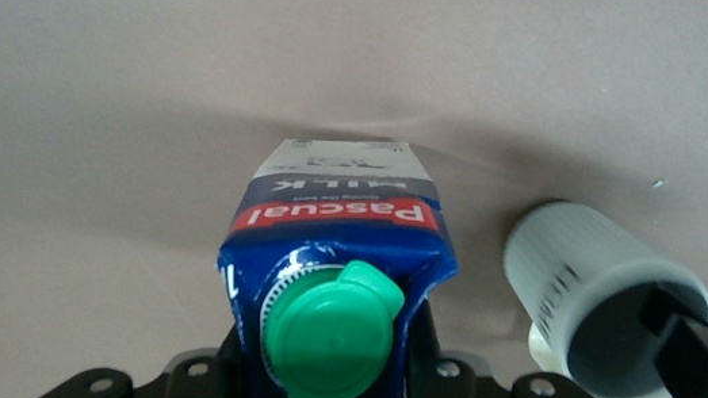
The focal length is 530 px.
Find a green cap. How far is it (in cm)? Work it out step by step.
Pixel: (328, 329)
Endpoints: (267, 316), (390, 348)
Apparent size = √((390 - 267)² + (348 - 316)²) = 127 px
True size ≈ 2.9 cm
Distance from the camera = focal length × true size / apparent size = 530 × 2.9 / 127 = 12.1 cm
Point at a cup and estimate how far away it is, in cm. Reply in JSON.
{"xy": [584, 278], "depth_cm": 24.4}
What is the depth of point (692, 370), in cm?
19.4
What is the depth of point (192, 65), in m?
0.304
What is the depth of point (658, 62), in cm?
32.2
